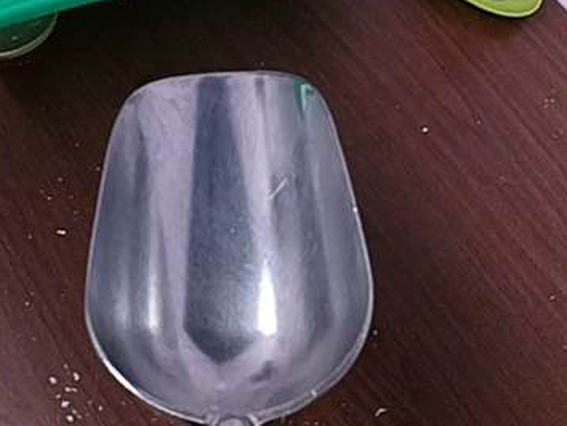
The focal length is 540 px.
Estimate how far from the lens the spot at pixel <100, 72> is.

353 millimeters, roughly.

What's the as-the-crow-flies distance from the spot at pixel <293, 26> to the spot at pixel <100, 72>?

approx 156 millimeters

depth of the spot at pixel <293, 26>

Around 410 millimeters.

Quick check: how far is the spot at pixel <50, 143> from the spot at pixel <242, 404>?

It's about 279 millimeters.

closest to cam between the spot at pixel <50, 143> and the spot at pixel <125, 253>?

The spot at pixel <125, 253> sits closer.

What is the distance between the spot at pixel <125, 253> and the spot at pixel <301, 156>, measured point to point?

It's about 49 millimeters.

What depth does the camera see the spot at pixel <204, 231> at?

About 128 millimeters from the camera.

